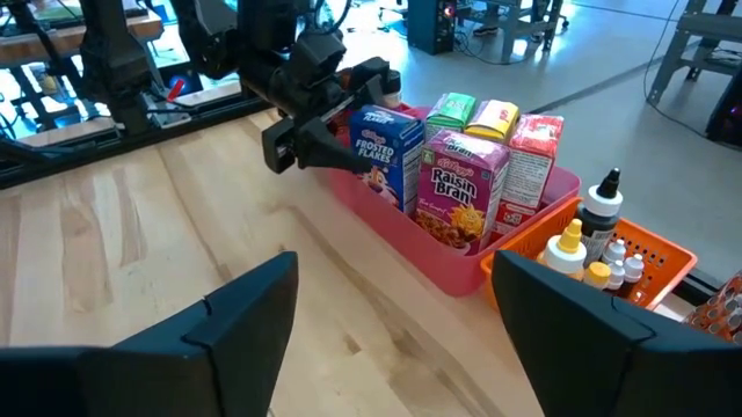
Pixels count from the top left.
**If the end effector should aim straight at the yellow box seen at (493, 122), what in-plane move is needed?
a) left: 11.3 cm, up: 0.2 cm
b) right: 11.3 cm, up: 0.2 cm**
b

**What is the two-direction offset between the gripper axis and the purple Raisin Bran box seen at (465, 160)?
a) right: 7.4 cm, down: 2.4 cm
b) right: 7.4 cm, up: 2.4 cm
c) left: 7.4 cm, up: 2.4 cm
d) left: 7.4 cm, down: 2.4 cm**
a

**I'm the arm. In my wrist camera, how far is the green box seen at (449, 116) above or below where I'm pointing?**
up: 0.5 cm

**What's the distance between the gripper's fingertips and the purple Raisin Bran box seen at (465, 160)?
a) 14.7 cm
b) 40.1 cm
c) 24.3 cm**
c

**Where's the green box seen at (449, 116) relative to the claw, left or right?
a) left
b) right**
b

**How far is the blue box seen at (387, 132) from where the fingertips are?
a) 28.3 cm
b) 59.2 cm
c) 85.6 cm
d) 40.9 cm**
a

